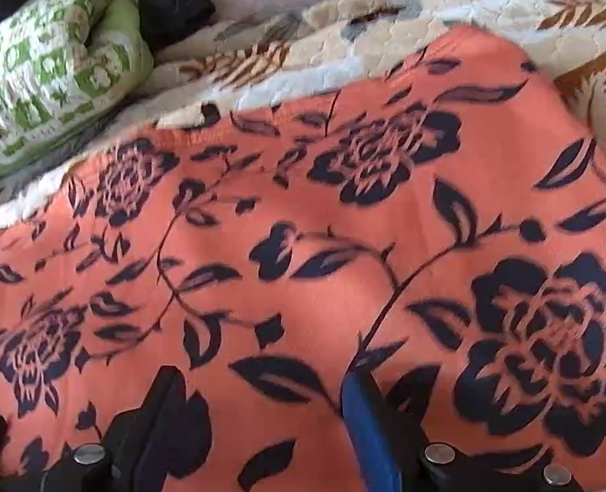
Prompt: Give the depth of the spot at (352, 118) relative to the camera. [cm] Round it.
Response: 24

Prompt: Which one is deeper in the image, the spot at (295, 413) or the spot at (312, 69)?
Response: spot at (312, 69)

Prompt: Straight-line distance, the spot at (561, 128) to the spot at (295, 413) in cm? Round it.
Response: 16

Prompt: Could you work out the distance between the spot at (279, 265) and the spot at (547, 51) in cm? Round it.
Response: 26

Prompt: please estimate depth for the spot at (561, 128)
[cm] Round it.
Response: 15

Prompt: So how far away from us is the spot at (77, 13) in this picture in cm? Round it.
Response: 37

